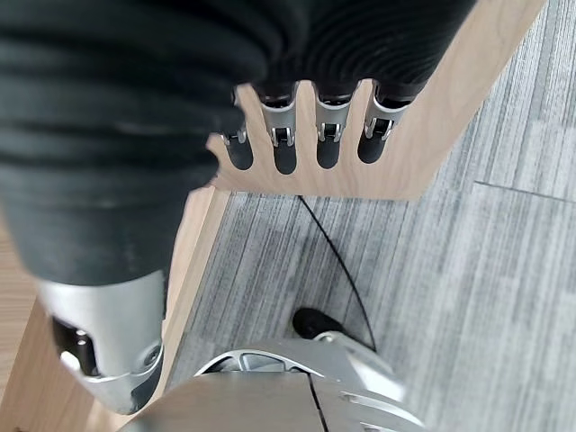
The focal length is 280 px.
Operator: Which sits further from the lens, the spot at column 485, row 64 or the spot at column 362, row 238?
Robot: The spot at column 362, row 238.
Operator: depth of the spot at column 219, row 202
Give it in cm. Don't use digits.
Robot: Sixty-six centimetres.
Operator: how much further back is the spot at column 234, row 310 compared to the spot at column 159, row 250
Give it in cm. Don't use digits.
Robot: Fifty-nine centimetres.
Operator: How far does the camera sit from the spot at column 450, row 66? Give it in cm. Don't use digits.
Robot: Twenty-three centimetres.
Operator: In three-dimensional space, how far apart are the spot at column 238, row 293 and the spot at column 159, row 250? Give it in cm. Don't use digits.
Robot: Sixty-one centimetres.
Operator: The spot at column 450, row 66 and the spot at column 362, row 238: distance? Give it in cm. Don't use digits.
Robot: Forty-four centimetres.
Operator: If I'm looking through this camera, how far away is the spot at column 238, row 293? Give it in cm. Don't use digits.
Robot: Sixty-seven centimetres.
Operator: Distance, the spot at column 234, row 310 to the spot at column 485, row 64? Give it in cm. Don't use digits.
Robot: Sixty centimetres.
